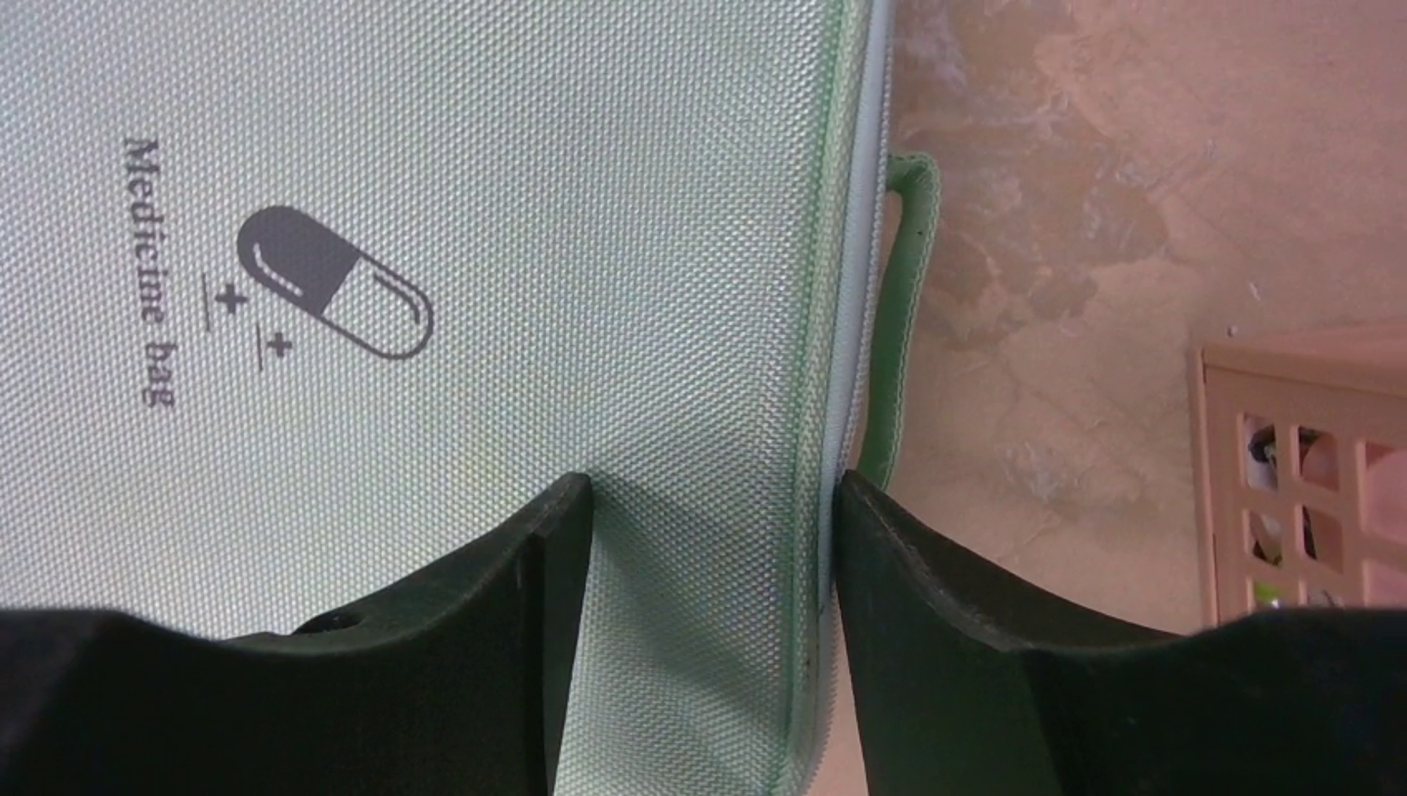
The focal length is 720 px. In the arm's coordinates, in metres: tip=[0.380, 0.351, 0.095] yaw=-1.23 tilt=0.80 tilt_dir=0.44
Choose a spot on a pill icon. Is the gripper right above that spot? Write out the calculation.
Pill icon: at (301, 257)
Going straight down, the gripper lands at: (709, 483)
Error right in the image ≈ -0.078 m
Error up in the image ≈ 0.046 m
Image right, in the arm's axes = (cos(yaw), sin(yaw)) = (cos(-1.23), sin(-1.23)) = (0.334, -0.942)
Image up, in the arm's axes = (-sin(yaw), cos(yaw)) = (0.942, 0.334)
Move = error right × image right + error up × image up = -0.078 × (0.334, -0.942) + 0.046 × (0.942, 0.334) = (0.017, 0.089) m
Goal = tip + move = (0.380, 0.351) + (0.017, 0.089) = (0.397, 0.440) m
Distance to move = √(0.017² + 0.089²) = 0.091 m
Lined up (within 0.02 m)? 0.091 ≥ 0.02, so no
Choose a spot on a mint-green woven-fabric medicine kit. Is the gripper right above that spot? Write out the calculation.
Mint-green woven-fabric medicine kit: at (578, 173)
Going straight down, the gripper lands at: (709, 483)
Error right in the image ≈ -0.022 m
Error up in the image ≈ 0.060 m
Image right, in the arm's axes = (cos(yaw), sin(yaw)) = (cos(-1.23), sin(-1.23)) = (0.334, -0.942)
Image up, in the arm's axes = (-sin(yaw), cos(yaw)) = (0.942, 0.334)
Move = error right × image right + error up × image up = -0.022 × (0.334, -0.942) + 0.060 × (0.942, 0.334) = (0.049, 0.041) m
Goal = tip + move = (0.380, 0.351) + (0.049, 0.041) = (0.429, 0.392) m
Distance to move = √(0.049² + 0.041²) = 0.064 m
Lined up (within 0.02 m)? 0.064 ≥ 0.02, so no
